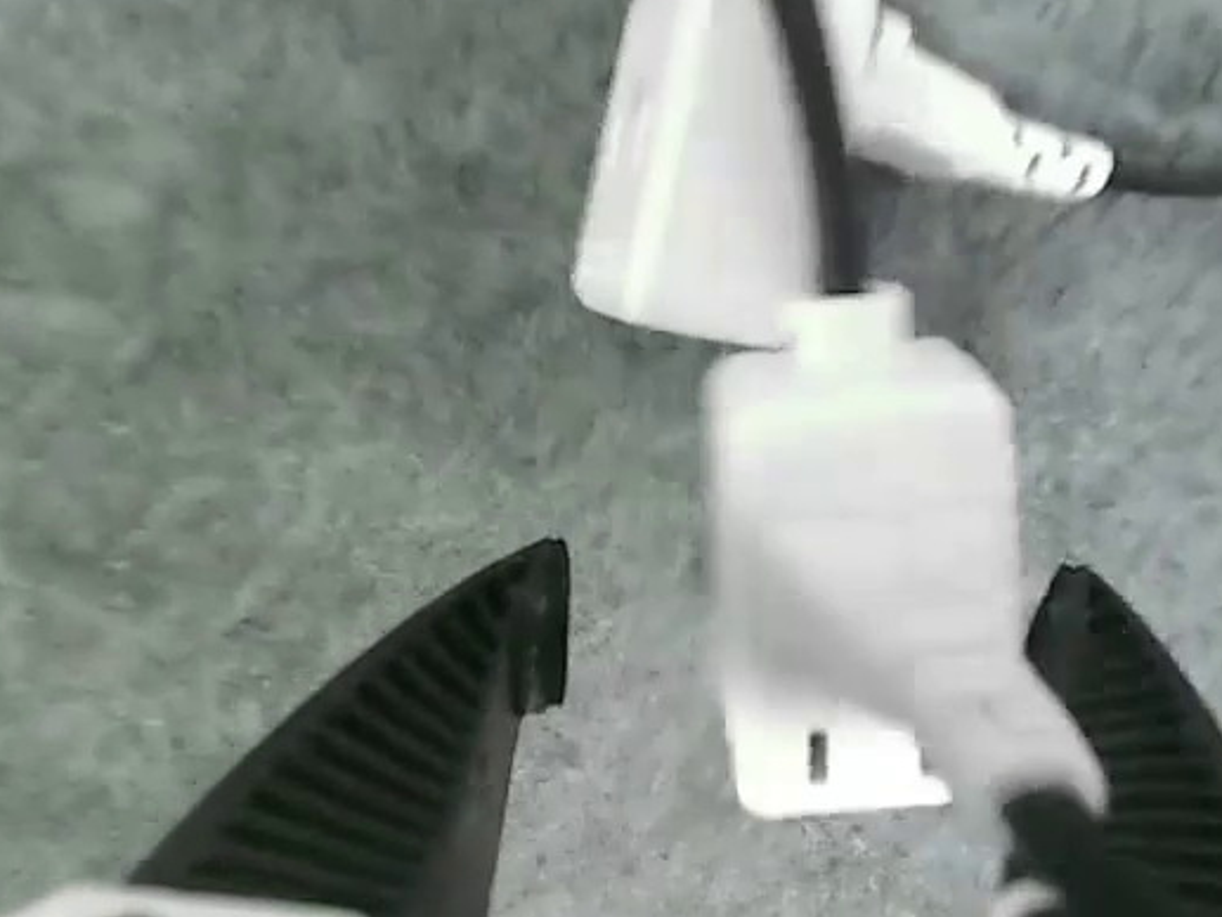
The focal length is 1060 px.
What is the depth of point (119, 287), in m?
0.13
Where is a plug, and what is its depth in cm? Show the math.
Position in the image: (863, 459)
Edge pixels: (716, 595), (1016, 542)
Apparent size = sqrt((1016 - 716)^2 + (595 - 542)^2) = 305 px
Physical size ≈ 3.2 cm
Depth = focal length * physical size / apparent size = 1060 * 3.2 / 305 = 11.1 cm
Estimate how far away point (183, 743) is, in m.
0.14
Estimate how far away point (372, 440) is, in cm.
13.7
